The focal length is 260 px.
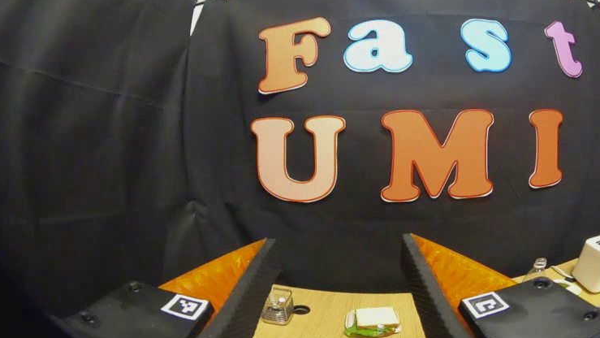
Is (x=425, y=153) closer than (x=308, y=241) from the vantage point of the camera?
Yes

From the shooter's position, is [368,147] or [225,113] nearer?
[368,147]

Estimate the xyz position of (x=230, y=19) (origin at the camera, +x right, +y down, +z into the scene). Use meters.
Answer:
(-0.329, -0.713, 0.930)

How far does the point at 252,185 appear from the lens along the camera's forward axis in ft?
2.86

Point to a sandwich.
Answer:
(374, 320)

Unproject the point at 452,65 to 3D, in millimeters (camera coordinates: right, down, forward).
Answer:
(482, -357, 653)

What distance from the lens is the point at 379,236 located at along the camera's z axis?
74.0 centimetres

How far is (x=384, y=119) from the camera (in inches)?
28.06

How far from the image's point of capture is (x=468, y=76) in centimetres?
63.5

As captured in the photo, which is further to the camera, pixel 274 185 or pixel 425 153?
pixel 274 185

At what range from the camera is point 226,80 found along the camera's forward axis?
2.975 ft

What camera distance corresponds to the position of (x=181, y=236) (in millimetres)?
798

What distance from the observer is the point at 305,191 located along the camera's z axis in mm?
805

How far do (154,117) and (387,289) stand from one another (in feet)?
3.25

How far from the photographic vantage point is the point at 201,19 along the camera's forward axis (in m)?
0.92

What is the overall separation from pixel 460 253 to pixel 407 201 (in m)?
0.28

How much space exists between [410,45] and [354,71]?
0.725 ft

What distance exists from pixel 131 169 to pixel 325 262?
0.67 meters
